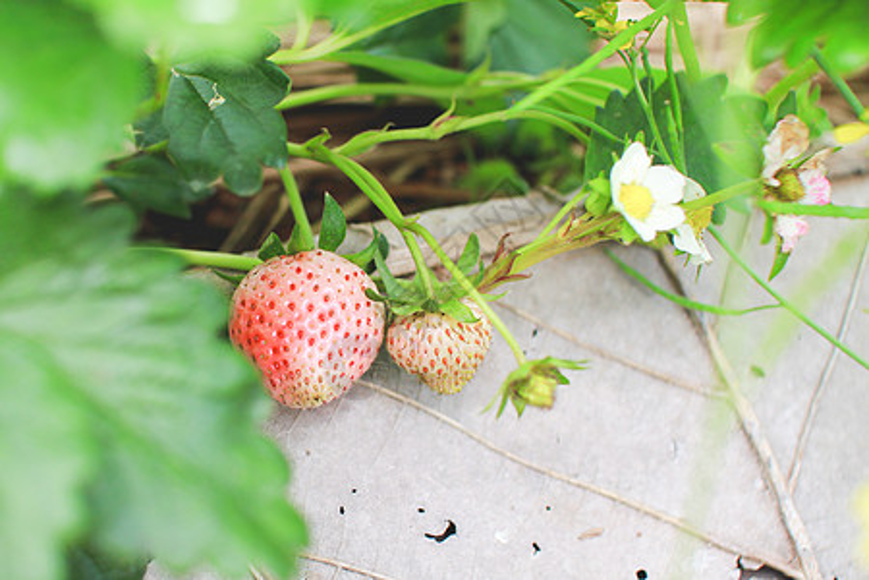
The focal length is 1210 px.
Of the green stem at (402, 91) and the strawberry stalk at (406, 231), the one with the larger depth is the green stem.
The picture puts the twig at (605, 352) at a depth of 11 inches.
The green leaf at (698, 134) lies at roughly 11 inches from the camera.
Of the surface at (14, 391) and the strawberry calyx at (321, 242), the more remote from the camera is the strawberry calyx at (321, 242).
